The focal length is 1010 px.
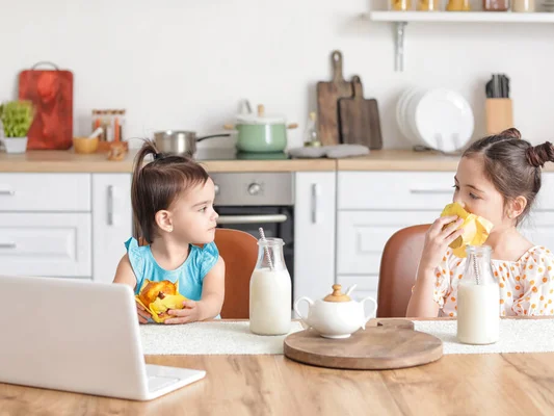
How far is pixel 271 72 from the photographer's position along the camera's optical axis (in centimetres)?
425

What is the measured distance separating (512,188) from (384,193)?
1484 mm

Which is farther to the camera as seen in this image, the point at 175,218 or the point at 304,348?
the point at 175,218

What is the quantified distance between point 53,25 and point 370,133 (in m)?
1.39

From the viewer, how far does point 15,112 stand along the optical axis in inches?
156

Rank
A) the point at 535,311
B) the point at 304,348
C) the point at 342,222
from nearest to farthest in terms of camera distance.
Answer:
the point at 304,348
the point at 535,311
the point at 342,222

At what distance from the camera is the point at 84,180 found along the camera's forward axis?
3.65 m

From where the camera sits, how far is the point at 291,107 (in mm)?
4262

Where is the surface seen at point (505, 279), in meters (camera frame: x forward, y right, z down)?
(2.18, 0.49, 0.15)

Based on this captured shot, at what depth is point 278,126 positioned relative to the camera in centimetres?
396

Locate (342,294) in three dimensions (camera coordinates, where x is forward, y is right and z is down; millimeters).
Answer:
(1708, 111, 147)

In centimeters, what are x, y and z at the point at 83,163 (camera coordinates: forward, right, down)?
(364, -70, -16)

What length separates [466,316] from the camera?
1.74 metres

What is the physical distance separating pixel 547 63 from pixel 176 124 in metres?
1.60

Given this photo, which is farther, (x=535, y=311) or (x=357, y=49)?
(x=357, y=49)

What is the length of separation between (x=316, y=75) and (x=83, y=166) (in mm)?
1134

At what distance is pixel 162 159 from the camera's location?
225 cm

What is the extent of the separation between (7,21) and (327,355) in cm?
302

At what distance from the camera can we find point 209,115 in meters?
4.25

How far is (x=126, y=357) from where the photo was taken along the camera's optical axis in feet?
4.69

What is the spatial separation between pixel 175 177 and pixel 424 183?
169 cm

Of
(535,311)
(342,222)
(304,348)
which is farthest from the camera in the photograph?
(342,222)
